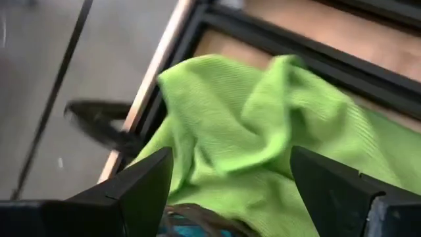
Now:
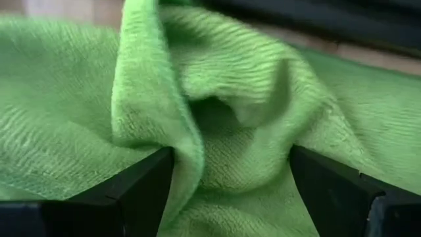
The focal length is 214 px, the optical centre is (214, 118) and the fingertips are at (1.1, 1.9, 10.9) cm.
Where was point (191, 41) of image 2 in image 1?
[298, 82]
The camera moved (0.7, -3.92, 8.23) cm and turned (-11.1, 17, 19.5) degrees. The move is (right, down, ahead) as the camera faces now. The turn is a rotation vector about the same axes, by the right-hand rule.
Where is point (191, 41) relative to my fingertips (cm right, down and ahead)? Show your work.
In image 1: (298, 82)
Lens distortion: small
With the camera's turn undone = (298, 82) rotated by (11.1, -17, -19.5) degrees = (211, 25)
Shift in x = 211 - 191 = 20 px
Pixels from centre = 211 - 214 = -3 px
Depth = (focal length * move right - pixels from centre * move ahead) / shift = (214 * 0.7 - (-3) * 8.23) / 20 = (149.8 - (-24.69)) / 20 = 174.49 / 20 = 8.7 cm
Right of the camera = (x - centre x) * depth / focal length = (191 - 214) * 8.7 / 214 = -0.9 cm
Down from the camera = (y - centre y) * depth / focal length = (41 - 118) * 8.7 / 214 = -3.1 cm
From the fingertips = (right, down, depth) - fingertips = (-0.9, -3.1, 8.7) - (1.1, 1.9, 10.9) = (-2.0, -5.0, -2.2) cm
Would closing now pinch that exact spot? no
